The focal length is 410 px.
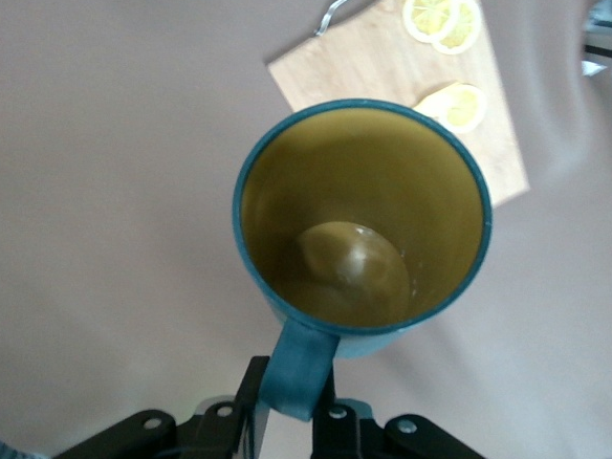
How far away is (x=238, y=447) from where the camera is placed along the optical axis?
10.2 cm

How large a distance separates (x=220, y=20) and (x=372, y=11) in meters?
0.166

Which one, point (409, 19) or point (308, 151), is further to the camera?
point (409, 19)

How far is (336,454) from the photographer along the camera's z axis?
92 millimetres

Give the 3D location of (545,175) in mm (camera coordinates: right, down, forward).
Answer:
(359, -81, 598)

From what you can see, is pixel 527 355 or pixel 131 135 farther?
pixel 527 355

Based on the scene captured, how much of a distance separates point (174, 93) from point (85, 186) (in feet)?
0.566

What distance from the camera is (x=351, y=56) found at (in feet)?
1.536

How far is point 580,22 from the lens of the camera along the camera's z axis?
0.486 m

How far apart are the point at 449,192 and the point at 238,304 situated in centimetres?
57.1

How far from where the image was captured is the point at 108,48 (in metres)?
0.453

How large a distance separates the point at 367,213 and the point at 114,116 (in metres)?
0.419

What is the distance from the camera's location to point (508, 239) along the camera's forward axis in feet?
2.150

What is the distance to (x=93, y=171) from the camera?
1.712 ft

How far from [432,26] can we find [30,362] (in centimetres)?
78.5

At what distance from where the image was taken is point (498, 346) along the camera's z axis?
2.622 ft

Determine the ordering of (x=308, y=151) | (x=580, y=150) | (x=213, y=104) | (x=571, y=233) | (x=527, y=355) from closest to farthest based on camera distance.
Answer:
(x=308, y=151) → (x=213, y=104) → (x=580, y=150) → (x=571, y=233) → (x=527, y=355)

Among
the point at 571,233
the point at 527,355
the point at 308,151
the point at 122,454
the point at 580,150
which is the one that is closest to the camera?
the point at 122,454

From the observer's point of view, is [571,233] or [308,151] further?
[571,233]

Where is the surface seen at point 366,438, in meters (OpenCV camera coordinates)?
(0.017, 0.058, 0.111)

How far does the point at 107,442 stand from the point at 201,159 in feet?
1.506

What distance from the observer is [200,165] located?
1.748 feet

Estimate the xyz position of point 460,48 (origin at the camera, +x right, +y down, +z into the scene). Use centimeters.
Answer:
(18.1, -21.1, 47.3)
